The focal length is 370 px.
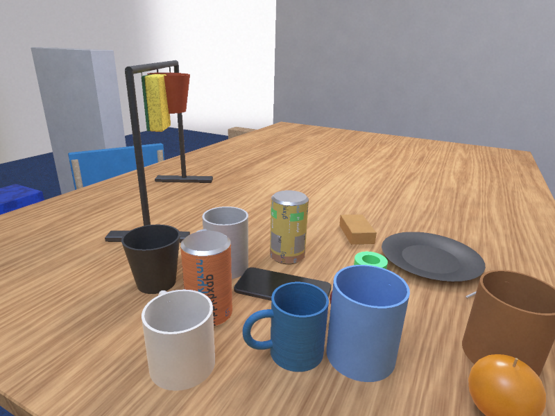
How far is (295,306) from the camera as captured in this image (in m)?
0.496

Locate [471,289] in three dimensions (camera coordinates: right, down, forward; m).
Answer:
(0.323, 0.136, 0.625)

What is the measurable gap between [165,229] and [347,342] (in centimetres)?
34.7

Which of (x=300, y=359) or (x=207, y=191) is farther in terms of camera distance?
(x=207, y=191)

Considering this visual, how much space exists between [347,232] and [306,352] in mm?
369

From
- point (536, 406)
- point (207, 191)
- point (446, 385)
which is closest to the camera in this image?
point (536, 406)

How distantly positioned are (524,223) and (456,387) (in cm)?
59.7

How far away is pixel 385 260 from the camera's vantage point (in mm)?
666

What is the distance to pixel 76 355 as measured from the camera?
0.468 m

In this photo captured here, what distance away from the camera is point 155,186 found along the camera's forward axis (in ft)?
3.395

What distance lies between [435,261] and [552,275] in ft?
0.664

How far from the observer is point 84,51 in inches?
85.66

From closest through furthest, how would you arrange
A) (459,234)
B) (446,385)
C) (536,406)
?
1. (536,406)
2. (446,385)
3. (459,234)

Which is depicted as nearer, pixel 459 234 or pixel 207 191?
pixel 459 234

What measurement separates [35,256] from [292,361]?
0.520 metres

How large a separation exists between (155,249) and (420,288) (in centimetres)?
42.8

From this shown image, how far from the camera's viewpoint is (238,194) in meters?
0.995

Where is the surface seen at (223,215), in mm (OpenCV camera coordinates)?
(-95, 13, 662)

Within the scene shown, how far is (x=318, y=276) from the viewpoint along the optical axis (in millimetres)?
647

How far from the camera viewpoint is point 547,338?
1.389 ft

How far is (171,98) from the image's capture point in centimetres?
75.7

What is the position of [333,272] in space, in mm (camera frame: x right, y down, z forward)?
(98, 114, 659)
